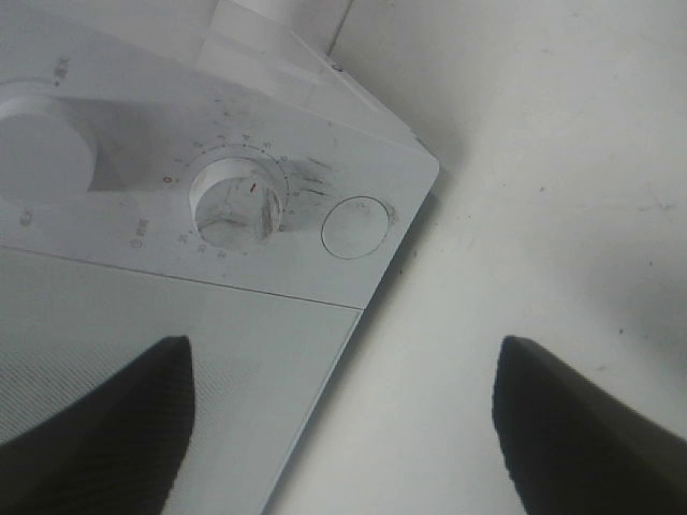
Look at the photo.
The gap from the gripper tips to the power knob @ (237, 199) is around 116 millimetres.
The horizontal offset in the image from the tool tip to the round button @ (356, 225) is 10 millimetres right.
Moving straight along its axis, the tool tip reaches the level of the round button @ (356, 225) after 148 millimetres.
